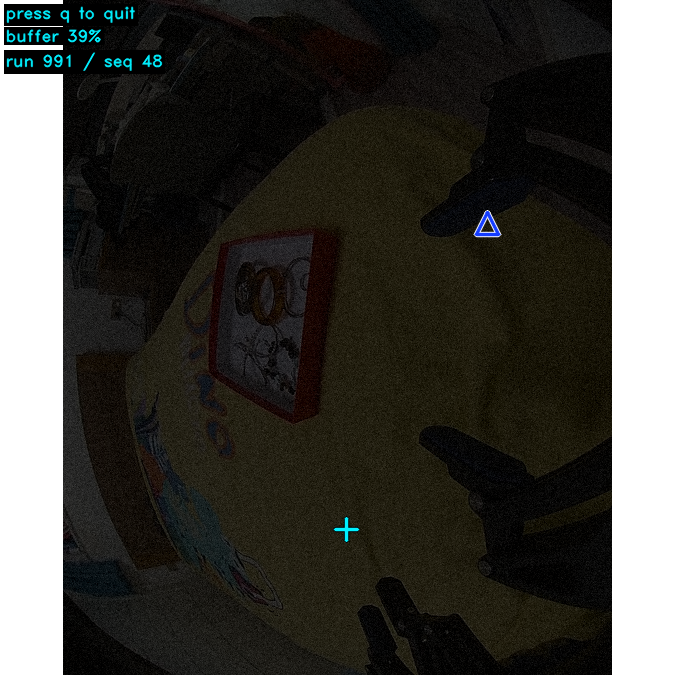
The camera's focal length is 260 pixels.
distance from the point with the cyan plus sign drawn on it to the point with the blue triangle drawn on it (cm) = 36.6
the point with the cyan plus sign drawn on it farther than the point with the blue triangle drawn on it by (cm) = 5.9
